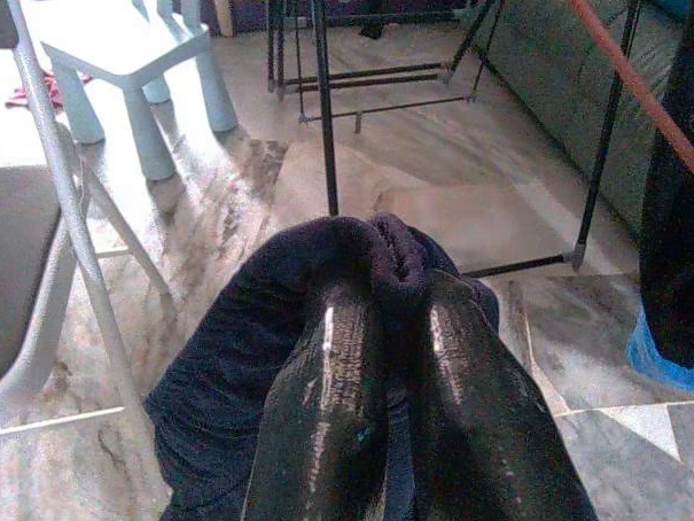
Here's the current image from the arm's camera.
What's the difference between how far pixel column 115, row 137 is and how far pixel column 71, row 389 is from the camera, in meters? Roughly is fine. 0.45 m.
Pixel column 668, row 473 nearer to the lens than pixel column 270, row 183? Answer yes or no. Yes.
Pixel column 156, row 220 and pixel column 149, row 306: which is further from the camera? Pixel column 156, row 220.
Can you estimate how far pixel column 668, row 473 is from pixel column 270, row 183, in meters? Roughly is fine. 0.98 m.
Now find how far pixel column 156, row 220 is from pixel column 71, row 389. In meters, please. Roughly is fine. 0.41 m.
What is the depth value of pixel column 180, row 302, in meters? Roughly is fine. 0.93 m.
